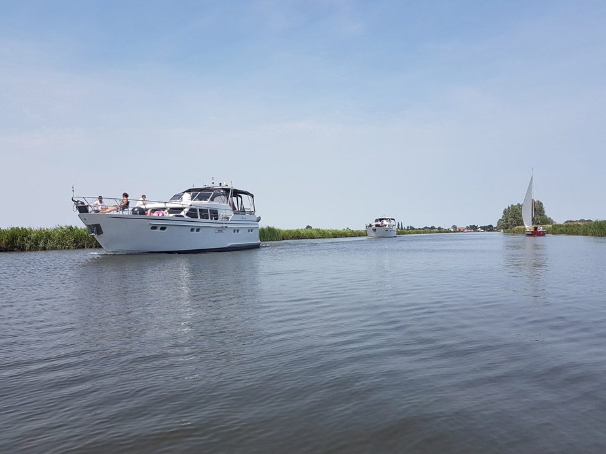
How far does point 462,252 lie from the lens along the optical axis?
3821cm

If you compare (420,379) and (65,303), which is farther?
(65,303)

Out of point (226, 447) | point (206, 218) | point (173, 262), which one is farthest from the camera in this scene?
point (206, 218)

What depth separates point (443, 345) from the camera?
24.9 feet

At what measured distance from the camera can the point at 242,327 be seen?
9.26 metres

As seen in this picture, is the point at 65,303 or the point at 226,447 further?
the point at 65,303

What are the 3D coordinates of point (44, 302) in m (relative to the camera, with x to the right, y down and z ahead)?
(-7.44, 2.18, 12.85)

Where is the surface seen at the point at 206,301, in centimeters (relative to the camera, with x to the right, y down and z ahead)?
(-280, 215, 1291)

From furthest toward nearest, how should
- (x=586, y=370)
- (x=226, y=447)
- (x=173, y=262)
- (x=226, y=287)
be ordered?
1. (x=173, y=262)
2. (x=226, y=287)
3. (x=586, y=370)
4. (x=226, y=447)

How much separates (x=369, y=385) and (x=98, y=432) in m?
3.10

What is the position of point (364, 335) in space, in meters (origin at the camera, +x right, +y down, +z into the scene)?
(1.14, 2.02, 8.39)

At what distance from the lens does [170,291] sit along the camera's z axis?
14.9 meters

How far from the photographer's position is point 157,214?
1386 inches

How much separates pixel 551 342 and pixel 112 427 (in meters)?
7.02

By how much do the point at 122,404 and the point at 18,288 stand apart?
13.1 meters

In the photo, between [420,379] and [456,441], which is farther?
[420,379]

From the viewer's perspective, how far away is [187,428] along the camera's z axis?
14.7ft

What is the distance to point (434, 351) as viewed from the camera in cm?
722

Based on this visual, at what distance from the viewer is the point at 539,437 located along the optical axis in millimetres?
4207

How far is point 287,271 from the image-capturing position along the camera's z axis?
2239 centimetres

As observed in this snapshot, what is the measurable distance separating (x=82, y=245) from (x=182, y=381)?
43739 mm

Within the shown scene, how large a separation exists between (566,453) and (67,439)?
4.56m

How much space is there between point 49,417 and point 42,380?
1.50 m
